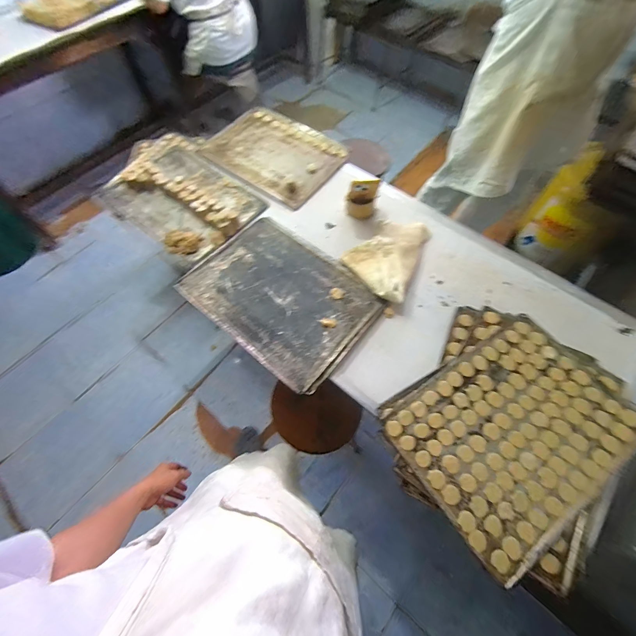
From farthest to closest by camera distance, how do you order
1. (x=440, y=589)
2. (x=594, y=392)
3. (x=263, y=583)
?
1. (x=440, y=589)
2. (x=594, y=392)
3. (x=263, y=583)

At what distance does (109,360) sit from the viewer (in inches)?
65.61

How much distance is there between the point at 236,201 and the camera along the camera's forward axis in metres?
0.978

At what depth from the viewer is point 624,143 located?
4.094 feet

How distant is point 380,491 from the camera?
4.299ft

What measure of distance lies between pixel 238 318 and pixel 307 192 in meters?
0.506

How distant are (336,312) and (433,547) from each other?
1168mm

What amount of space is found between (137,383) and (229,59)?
183.5 centimetres

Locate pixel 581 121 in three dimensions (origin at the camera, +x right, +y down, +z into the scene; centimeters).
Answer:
(77.6, -57.7, 90.7)

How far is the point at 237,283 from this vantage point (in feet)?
2.760

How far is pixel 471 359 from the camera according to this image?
697mm

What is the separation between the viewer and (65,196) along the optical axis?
2.135 meters

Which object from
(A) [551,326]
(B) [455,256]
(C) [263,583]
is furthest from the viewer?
(B) [455,256]

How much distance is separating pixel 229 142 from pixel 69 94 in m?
1.363

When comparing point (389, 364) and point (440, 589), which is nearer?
point (389, 364)

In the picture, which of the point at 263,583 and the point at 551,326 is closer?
the point at 263,583

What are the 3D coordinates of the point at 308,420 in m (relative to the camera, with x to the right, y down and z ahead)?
(-0.028, 0.306, 0.925)

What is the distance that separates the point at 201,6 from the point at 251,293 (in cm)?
169.7

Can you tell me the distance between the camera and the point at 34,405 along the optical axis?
1549 mm

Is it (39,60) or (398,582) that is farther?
(39,60)

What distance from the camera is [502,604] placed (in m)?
1.178

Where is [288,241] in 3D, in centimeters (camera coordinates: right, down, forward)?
(-8.8, -22.7, 91.0)

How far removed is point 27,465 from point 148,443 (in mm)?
529
